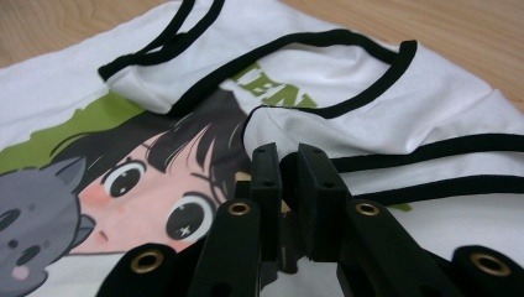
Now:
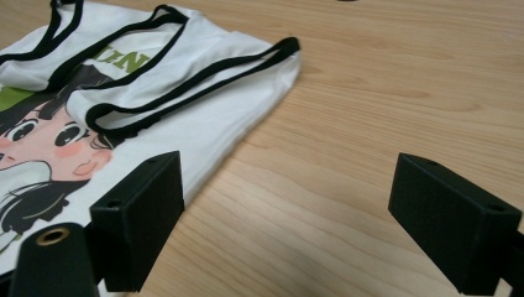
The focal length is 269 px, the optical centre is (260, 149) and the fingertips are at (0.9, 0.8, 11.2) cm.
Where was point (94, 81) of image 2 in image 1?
[230, 120]
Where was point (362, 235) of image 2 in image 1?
out of view
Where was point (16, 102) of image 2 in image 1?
[124, 119]
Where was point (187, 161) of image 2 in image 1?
out of view
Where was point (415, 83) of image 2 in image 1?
out of view
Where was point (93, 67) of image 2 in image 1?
[232, 96]
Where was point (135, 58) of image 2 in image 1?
[295, 99]
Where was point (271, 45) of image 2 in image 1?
out of view
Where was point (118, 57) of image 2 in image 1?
[267, 87]
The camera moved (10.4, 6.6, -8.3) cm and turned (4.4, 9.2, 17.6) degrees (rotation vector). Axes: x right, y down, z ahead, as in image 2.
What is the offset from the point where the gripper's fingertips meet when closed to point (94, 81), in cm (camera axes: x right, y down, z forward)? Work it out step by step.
Match in image 1: (230, 120)
Lens distortion: small
Without the rotation = (230, 120) rotated by (-4.4, -9.2, -17.6) degrees = (181, 157)
Parallax in x = 181 - 94 = 87 px
Pixels from centre = 181 - 260 = -79 px
Depth = (focal length × move right - pixels from centre × move ahead) / parallax = (269 × 10.4 - (-79) × (-8.3)) / 87 = (2797.6 - 655.7) / 87 = 2141.9 / 87 = 24.6 cm
Right of the camera ≈ -15.4 cm
Down from the camera ≈ -6.3 cm
From the fingertips = (right, down, depth) - fingertips = (-15.4, -6.3, 24.6) - (0.9, 0.8, 11.2) = (-16.3, -7.1, 13.4) cm
Between the fingers? no
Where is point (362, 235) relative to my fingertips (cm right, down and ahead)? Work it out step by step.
Match in image 1: out of view, so can't triangulate
Depth ≈ 13.7 cm
Right of the camera = (x - centre x) × depth / focal length = (362 - 260) × 13.7 / 269 = 5.2 cm
Down from the camera = (y - centre y) × depth / focal length = (235 - 149) × 13.7 / 269 = 4.4 cm
From the fingertips = (right, down, depth) - fingertips = (5.2, 4.4, 13.7) - (0.9, 0.8, 11.2) = (4.3, 3.6, 2.5) cm
Between the fingers? no
